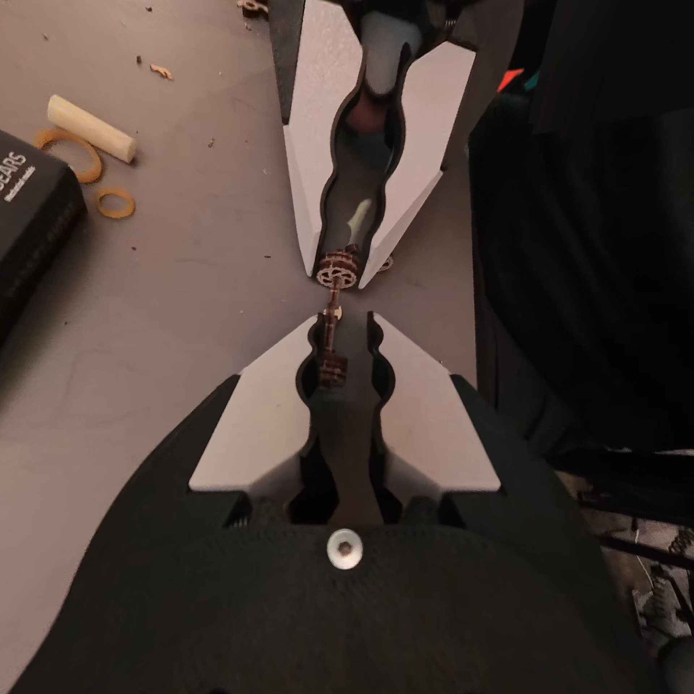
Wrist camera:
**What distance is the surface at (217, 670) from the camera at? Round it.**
4cm

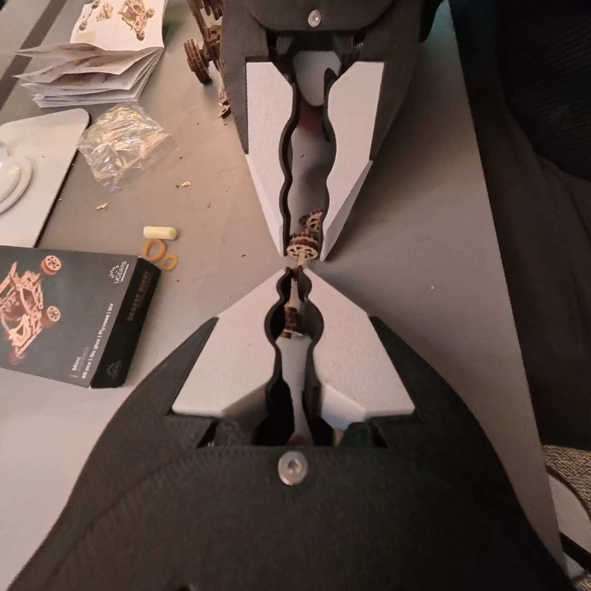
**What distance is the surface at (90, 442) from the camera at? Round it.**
17cm

